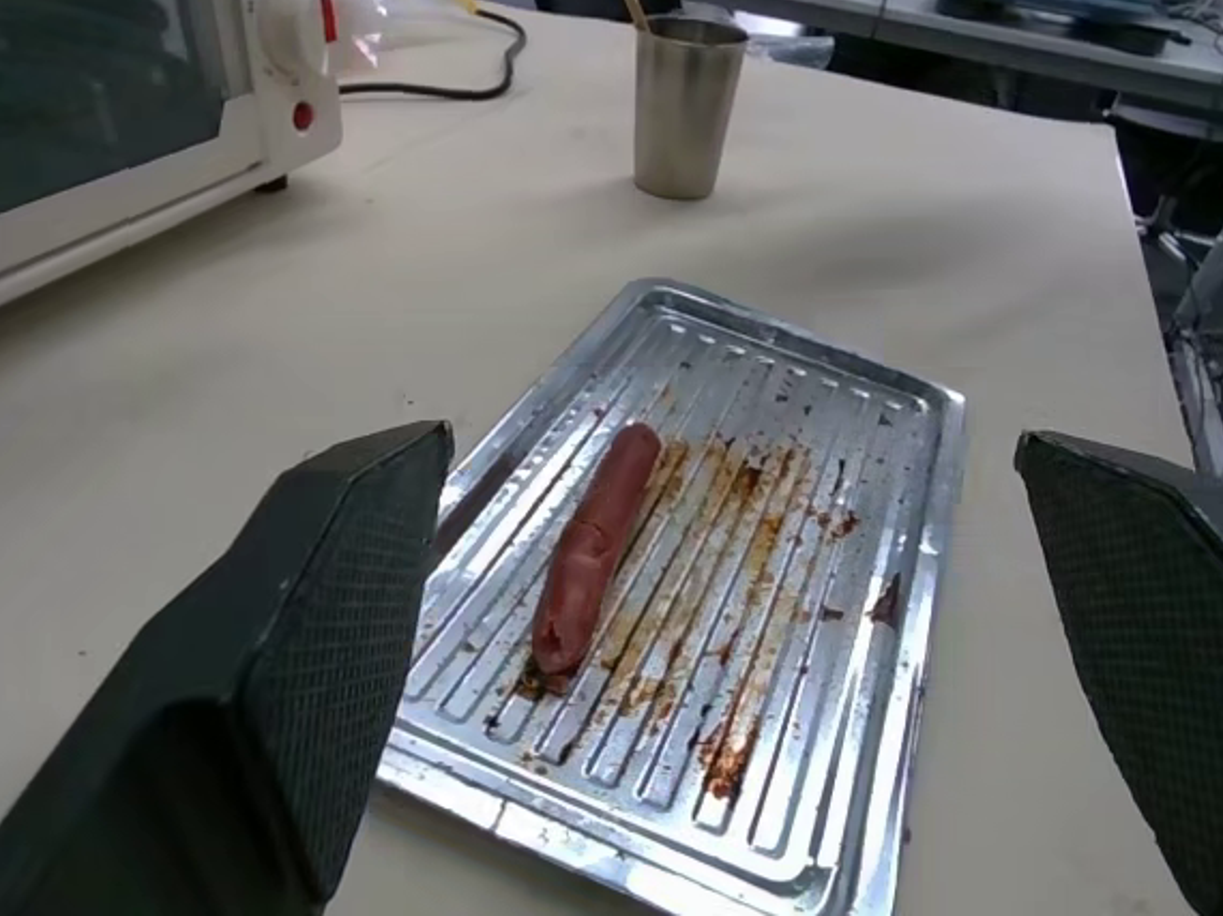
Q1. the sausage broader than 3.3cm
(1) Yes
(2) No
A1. (2) No

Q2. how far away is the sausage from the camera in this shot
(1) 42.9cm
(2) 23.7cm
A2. (2) 23.7cm

